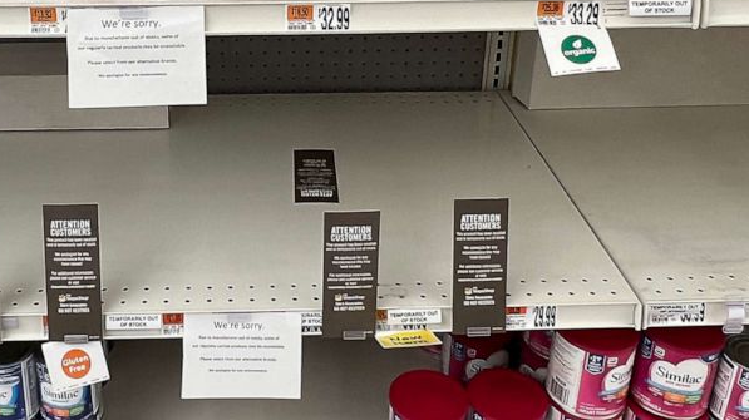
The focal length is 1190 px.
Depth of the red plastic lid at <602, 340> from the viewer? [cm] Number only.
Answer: 139.3
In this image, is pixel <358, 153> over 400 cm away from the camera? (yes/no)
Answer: No.
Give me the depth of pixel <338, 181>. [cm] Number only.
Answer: 157.5
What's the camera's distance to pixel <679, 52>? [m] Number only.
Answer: 1.729
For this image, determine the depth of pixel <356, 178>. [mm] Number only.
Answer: 1587
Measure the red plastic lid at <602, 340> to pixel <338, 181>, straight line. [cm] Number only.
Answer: 38.7
